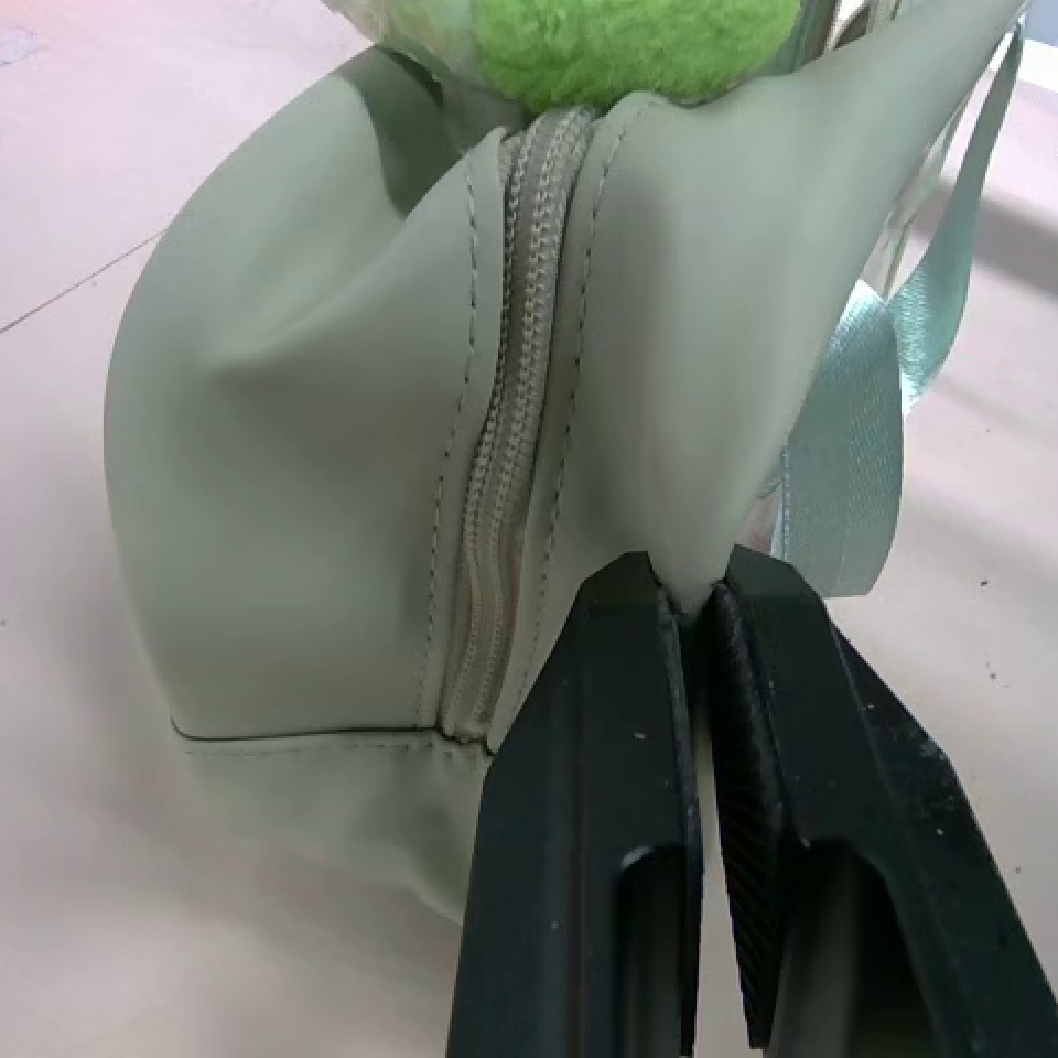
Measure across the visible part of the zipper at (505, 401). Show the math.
Physical size ≈ 8.2 cm
Endpoints: (453, 735), (551, 110)
Apparent size = sqrt((551 - 453)^2 + (735 - 110)^2) = 633 px
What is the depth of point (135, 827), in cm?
17.8
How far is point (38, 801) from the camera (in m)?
0.178
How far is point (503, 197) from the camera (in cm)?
9.3
